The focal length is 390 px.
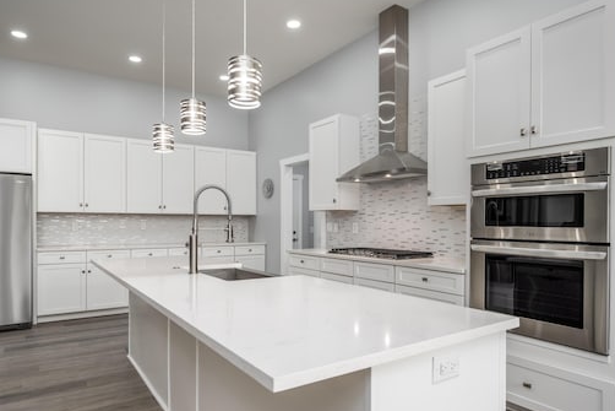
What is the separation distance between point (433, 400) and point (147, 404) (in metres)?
2.04

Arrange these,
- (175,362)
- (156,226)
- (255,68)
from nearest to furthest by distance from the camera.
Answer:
(255,68), (175,362), (156,226)

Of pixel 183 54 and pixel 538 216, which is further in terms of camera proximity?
pixel 183 54

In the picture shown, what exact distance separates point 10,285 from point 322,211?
3.72 metres

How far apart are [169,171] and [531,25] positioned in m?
4.49

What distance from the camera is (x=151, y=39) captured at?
4.36 meters

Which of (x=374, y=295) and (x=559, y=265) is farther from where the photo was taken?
(x=559, y=265)

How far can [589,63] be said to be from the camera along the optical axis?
7.46 ft

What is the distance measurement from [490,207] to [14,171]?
4.80 meters

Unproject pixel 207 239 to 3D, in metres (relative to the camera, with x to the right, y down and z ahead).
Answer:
(-1.61, 0.56, 6.17)

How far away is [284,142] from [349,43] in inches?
64.8

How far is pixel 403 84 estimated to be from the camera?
386 centimetres

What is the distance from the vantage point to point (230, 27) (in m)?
4.17

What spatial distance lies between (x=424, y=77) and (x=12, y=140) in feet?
14.6

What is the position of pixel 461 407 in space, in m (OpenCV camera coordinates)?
(0.51, 0.67, 1.31)

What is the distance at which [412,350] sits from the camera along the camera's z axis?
1077 millimetres

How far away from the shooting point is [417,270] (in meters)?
3.06

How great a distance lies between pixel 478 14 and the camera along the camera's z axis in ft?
11.1

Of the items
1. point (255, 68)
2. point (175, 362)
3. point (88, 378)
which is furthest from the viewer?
point (88, 378)

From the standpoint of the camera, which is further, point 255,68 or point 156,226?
point 156,226

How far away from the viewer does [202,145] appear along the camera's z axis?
244 inches

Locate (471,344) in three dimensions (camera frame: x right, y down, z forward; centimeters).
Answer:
(55, 47, 135)

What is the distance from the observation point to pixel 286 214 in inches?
223
